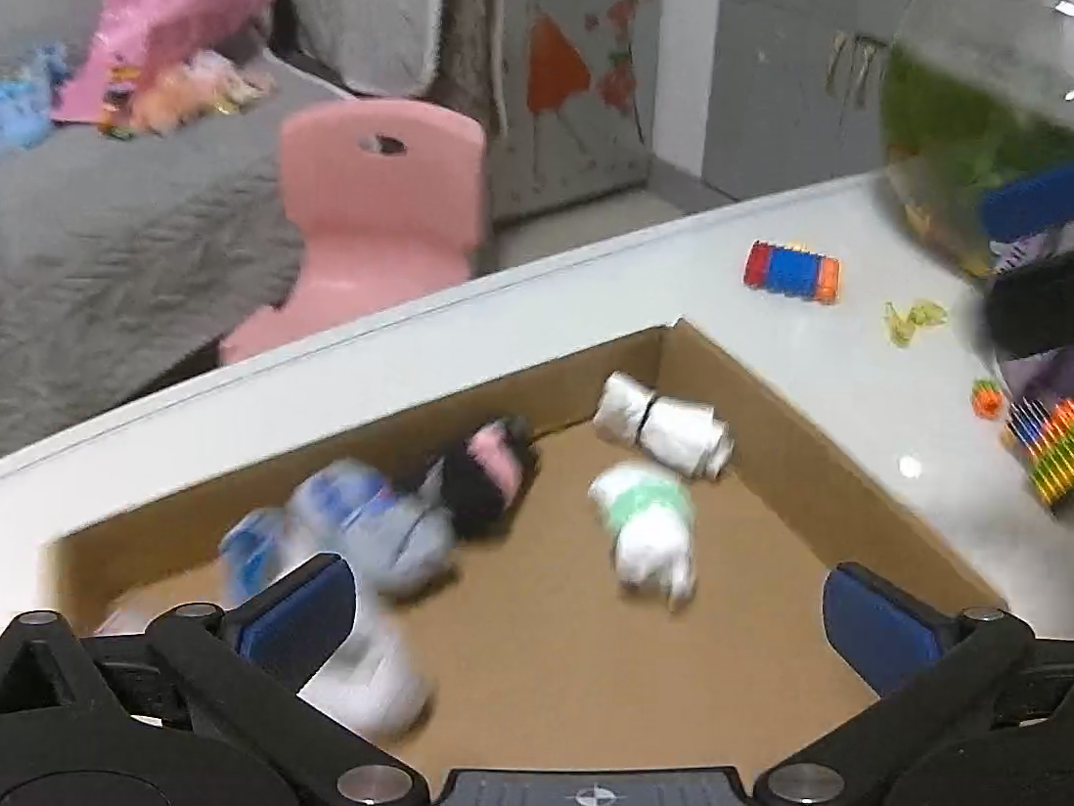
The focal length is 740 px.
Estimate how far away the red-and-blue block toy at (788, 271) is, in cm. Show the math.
Real size: about 6.9 cm
Edges: (744, 262), (841, 283)
Apparent size = sqrt((841 - 744)^2 + (283 - 262)^2) = 99 px
Distance from the camera = focal length * real size / apparent size = 740 * 6.9 / 99 = 51.6 cm
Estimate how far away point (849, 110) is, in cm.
114.0
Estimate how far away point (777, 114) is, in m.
1.278
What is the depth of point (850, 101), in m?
1.130
